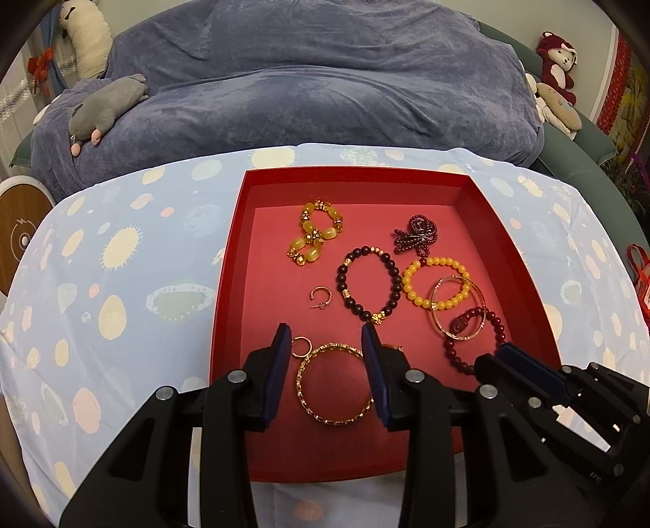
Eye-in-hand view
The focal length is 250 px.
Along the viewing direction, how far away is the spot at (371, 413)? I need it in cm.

14.9 cm

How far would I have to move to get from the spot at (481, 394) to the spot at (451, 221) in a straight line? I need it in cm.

23.4 cm

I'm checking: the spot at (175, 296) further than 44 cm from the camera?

no

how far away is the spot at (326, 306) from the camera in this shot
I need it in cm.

19.6 cm

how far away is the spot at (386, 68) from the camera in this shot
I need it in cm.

80.9 cm

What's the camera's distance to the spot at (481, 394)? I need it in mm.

63 mm

